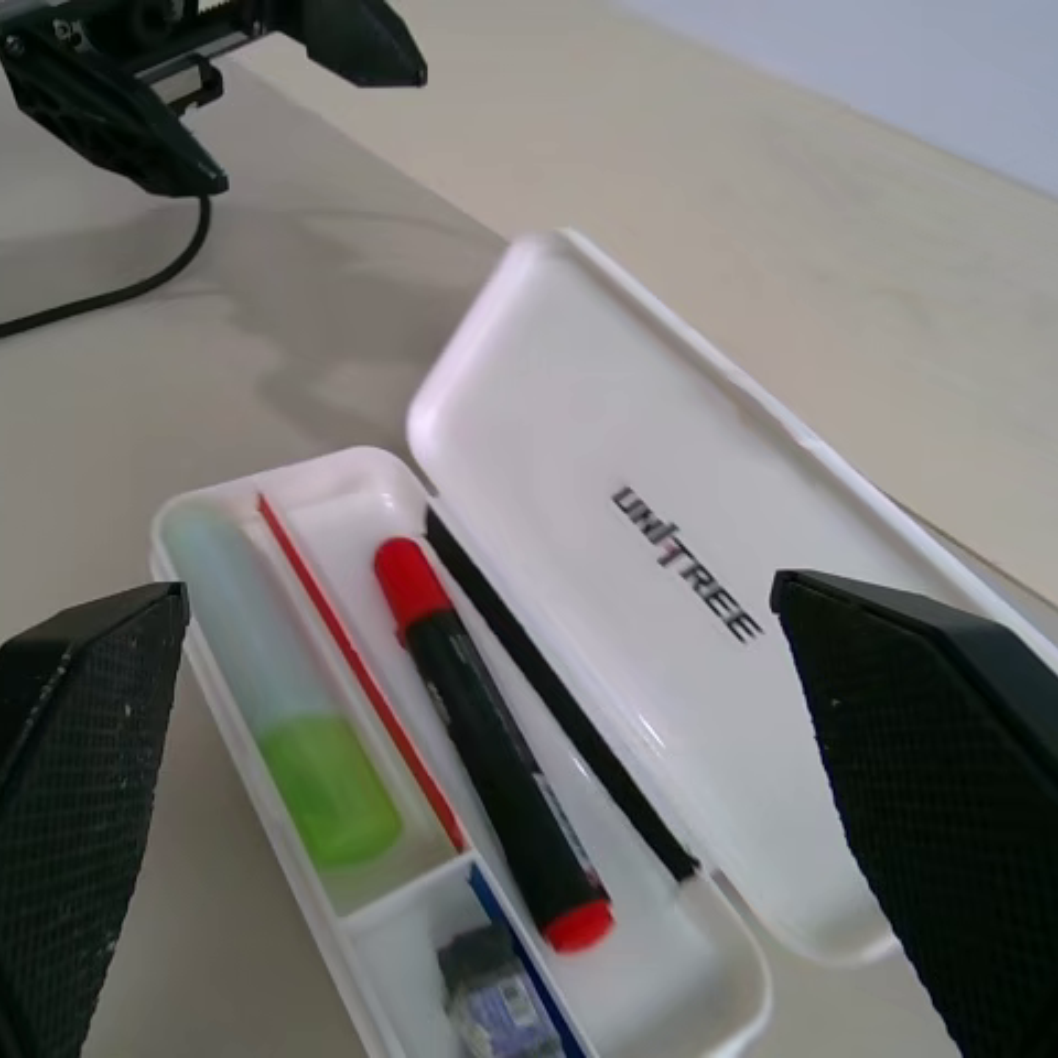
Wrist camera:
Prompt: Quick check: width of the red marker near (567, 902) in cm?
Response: 1.5

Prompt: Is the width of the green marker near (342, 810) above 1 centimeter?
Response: Yes

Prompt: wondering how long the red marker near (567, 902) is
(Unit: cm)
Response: 11.7

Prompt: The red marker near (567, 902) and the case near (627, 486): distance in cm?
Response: 10.0

